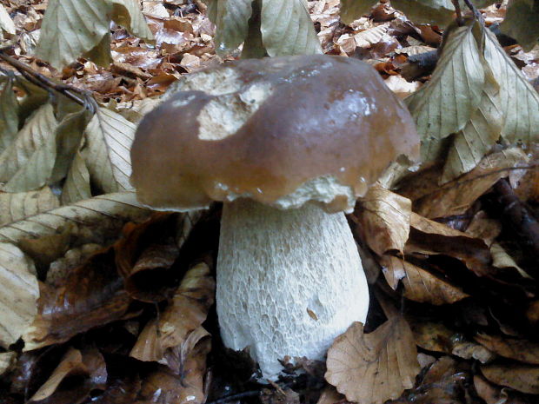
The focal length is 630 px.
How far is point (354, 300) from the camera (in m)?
0.304
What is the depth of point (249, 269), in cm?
29.2
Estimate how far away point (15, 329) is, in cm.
28.4
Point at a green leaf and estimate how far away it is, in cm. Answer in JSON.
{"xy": [449, 90], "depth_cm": 34.2}
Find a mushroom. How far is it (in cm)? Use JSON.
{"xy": [277, 190], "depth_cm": 23.5}
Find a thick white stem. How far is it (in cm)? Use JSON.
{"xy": [286, 281], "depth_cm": 28.9}
